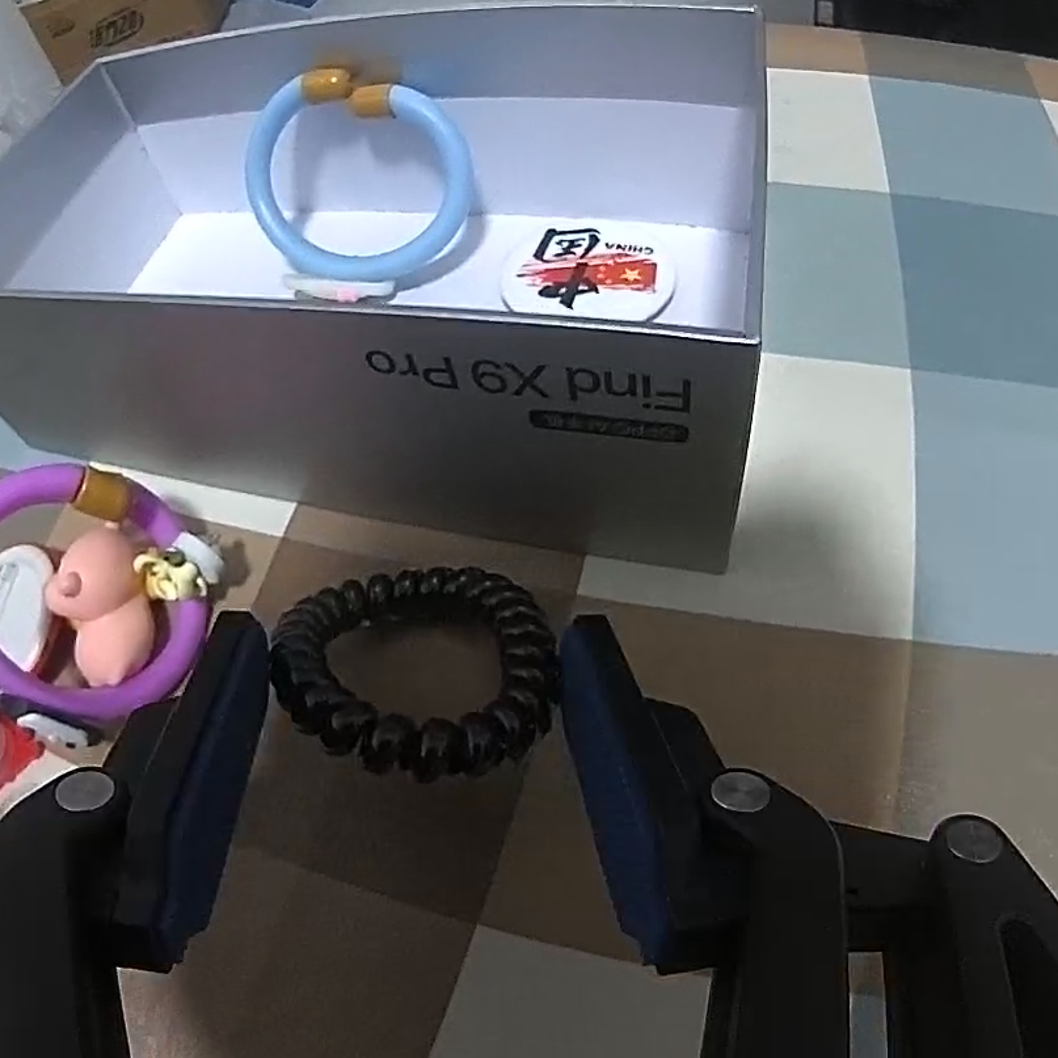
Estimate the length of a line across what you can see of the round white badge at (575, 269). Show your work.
Real size ≈ 4.0 cm
Opposite edges: (505, 265), (675, 275)
Size in the image = √((675 - 505)² + (275 - 265)²) = 170 px
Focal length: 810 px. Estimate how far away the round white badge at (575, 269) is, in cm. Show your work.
Depth = focal length · real size / size in the image = 810 · 4.0 / 170 = 19.1 cm
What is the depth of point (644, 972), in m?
0.10
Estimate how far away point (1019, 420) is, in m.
0.14
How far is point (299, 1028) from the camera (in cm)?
10.7
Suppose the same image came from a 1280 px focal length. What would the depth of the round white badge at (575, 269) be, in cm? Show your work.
Depth = focal length · real size / size in the image = 1280 · 4.0 / 170 = 30.1 cm
